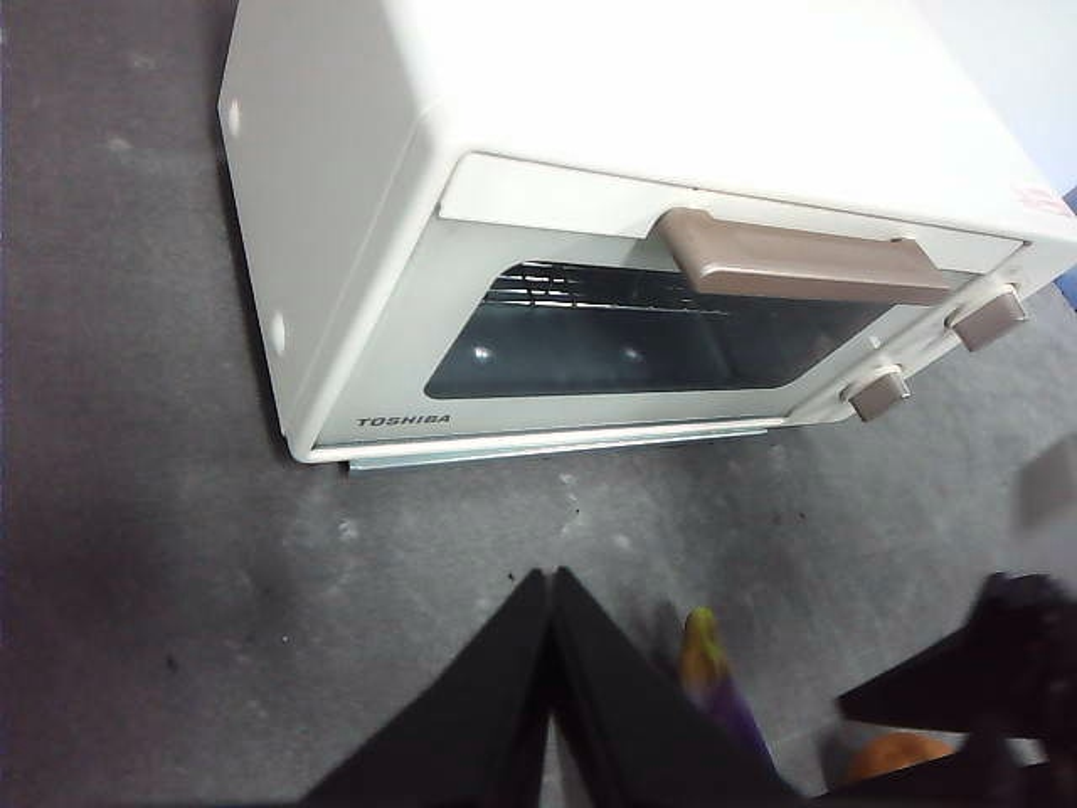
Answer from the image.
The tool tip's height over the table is 8 inches.
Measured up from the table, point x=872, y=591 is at 0 inches.
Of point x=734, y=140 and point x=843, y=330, point x=734, y=140 is higher.
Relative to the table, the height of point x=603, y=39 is 8 inches.
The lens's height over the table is 12 inches.
